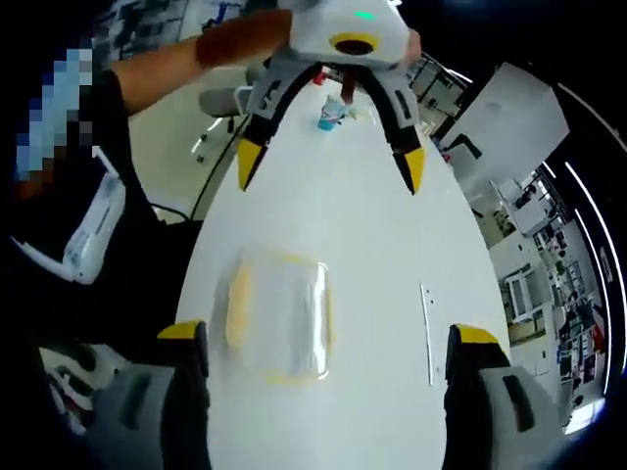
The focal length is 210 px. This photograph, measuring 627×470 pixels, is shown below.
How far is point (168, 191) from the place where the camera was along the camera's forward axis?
1170 millimetres

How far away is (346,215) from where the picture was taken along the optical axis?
1.821 ft

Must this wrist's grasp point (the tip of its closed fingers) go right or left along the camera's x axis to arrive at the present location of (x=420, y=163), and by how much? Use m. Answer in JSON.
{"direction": "right", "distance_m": 0.080}

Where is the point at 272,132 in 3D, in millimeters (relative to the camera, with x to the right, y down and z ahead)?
(-43, -88, 153)

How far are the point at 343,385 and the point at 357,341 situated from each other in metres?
0.099

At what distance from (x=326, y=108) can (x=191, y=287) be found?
29.75 inches

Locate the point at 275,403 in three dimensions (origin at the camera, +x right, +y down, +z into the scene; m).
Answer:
(-0.085, 0.290, 0.265)

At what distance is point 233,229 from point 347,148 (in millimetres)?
560

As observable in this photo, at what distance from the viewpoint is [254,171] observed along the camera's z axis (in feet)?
0.557

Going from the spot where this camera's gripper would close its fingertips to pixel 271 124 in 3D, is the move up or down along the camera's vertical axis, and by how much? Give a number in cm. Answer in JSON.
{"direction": "up", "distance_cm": 14.8}

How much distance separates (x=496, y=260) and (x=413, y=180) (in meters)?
2.397

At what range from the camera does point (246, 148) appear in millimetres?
152

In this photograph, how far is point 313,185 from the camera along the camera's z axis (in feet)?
1.871

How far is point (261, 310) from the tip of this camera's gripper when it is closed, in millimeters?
269

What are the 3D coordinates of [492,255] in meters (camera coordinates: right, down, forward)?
(1.901, 0.198, 1.761)

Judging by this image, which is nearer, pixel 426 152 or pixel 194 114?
pixel 426 152

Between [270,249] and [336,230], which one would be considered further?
[336,230]

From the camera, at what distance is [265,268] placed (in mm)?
398

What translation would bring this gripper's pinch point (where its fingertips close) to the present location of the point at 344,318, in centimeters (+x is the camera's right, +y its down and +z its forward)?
(3.0, 11.2, 27.4)

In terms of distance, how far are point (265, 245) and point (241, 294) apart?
0.119m

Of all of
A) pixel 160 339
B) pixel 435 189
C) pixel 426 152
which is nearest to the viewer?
pixel 160 339

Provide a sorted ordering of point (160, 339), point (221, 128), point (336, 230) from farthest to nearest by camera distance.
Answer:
point (221, 128) > point (336, 230) > point (160, 339)

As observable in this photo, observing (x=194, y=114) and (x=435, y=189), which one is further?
(x=194, y=114)

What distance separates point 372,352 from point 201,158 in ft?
5.822

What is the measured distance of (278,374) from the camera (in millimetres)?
298

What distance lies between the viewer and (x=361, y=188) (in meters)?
0.648

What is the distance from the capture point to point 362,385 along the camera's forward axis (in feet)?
1.091
